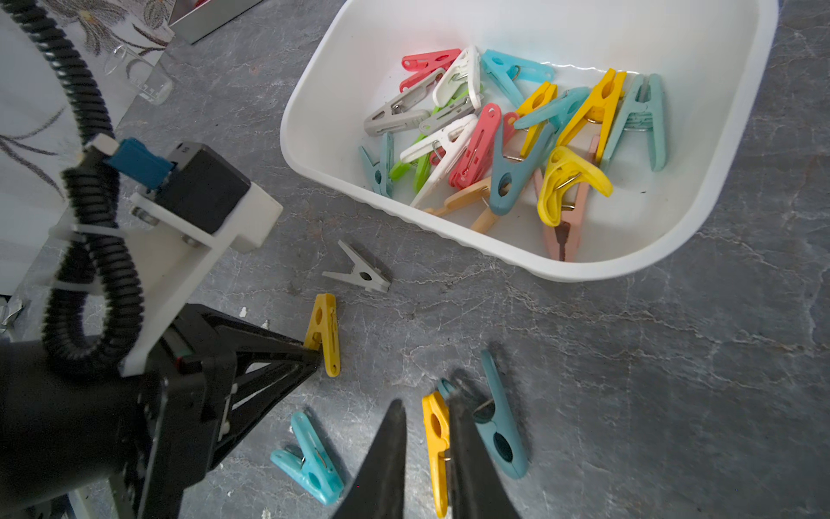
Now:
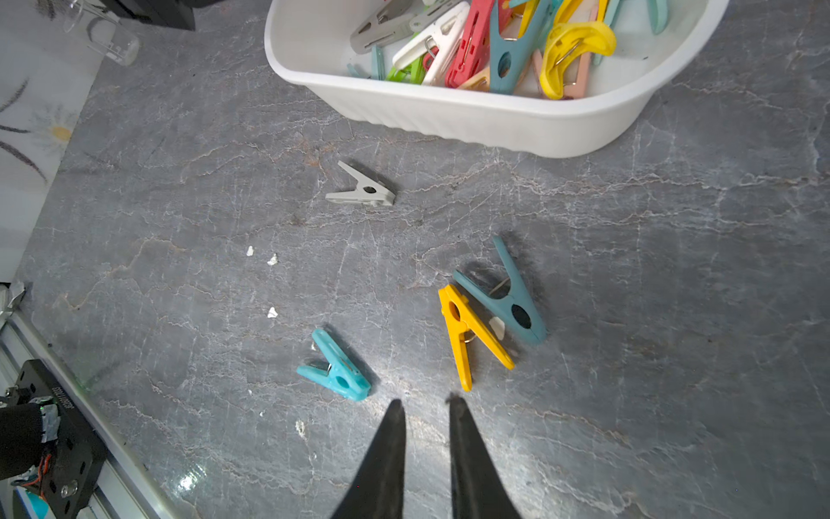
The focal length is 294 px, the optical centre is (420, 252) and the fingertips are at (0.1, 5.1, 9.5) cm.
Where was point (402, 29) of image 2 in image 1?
[413, 122]
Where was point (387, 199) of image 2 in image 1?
[382, 288]
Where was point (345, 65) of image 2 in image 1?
[356, 148]
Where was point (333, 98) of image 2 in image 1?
[340, 191]
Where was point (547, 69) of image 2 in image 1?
[546, 196]
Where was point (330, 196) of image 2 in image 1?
[327, 274]
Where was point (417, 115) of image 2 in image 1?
[418, 223]
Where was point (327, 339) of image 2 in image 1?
[305, 425]
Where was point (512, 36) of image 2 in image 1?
[515, 154]
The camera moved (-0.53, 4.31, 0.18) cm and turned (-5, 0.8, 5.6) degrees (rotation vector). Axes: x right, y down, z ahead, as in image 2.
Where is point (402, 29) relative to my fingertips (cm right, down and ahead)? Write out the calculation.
In image 1: (413, 122)
Lens distortion: small, but non-square pixels can throw off triangulation
Estimated depth ≈ 22.6 cm
Right of the camera ≈ -1.4 cm
Down from the camera ≈ -16.0 cm
Offset = (right, down, depth) − fingertips = (-1.4, -16.0, 22.6) − (0.1, 5.1, 9.5) = (-1.5, -21.1, 13.1) cm
Between the fingers? no
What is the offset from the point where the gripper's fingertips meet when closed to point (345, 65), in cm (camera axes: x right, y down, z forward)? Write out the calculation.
In image 1: (356, 148)
Lens distortion: small, but non-square pixels can throw off triangulation
Estimated depth ≈ 24.1 cm
Right of the camera ≈ -6.2 cm
Down from the camera ≈ -14.3 cm
Offset = (right, down, depth) − fingertips = (-6.2, -14.3, 24.1) − (0.1, 5.1, 9.5) = (-6.3, -19.4, 14.6) cm
Between the fingers? no
